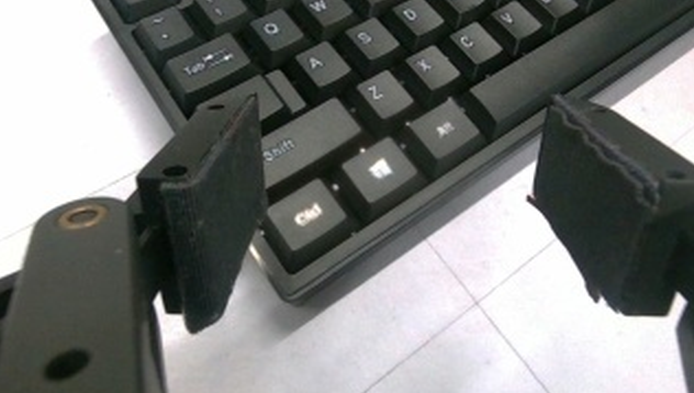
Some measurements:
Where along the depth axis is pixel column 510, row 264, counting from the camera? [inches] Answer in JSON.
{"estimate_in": 5.5}
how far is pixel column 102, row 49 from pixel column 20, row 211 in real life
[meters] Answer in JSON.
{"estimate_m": 0.063}
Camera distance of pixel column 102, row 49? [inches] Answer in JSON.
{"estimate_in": 6.6}
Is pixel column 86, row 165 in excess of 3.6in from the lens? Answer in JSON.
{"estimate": true}
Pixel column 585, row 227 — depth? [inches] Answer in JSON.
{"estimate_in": 3.1}
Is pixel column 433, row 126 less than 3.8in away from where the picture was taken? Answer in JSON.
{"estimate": false}
